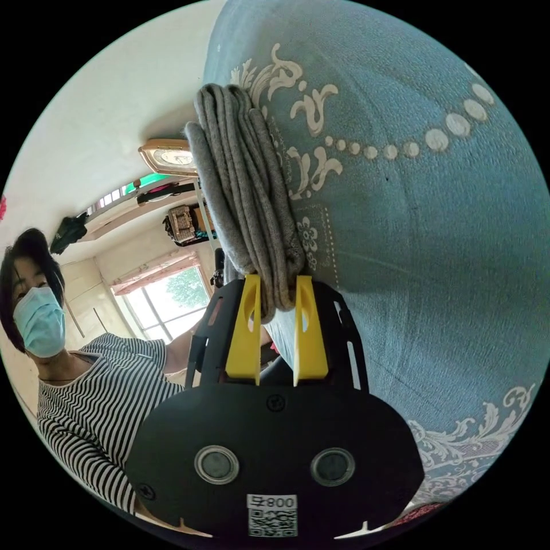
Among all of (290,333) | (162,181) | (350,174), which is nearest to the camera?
(350,174)

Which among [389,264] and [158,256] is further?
[158,256]

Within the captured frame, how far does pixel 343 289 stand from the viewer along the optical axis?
14.5 cm

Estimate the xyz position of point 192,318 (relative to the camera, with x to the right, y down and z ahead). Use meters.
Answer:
(-2.098, 0.964, 3.597)

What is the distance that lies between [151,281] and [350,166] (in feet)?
12.667

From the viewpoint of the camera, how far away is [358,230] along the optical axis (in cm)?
10.7

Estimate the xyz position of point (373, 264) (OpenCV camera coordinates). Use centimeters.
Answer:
(7.0, -1.1, 10.4)

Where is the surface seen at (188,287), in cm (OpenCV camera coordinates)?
(-206.1, 19.7, 338.0)

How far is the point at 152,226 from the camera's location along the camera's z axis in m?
2.473

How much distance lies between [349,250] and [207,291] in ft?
12.328

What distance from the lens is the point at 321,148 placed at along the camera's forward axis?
0.334ft

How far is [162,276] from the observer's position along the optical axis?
9.424 feet

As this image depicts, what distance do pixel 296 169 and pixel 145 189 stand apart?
1.405 meters

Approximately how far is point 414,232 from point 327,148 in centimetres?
9.0

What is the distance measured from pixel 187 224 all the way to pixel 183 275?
1.520m

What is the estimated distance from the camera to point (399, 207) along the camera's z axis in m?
0.070

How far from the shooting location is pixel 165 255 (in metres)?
2.833

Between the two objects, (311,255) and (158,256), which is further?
(158,256)

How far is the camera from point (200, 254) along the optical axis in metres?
3.167

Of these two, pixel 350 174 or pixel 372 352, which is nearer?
pixel 350 174

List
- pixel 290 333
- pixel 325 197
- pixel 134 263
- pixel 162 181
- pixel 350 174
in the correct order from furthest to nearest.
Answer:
1. pixel 134 263
2. pixel 162 181
3. pixel 290 333
4. pixel 325 197
5. pixel 350 174

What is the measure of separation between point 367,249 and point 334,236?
3.7cm

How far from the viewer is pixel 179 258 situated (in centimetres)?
294.0
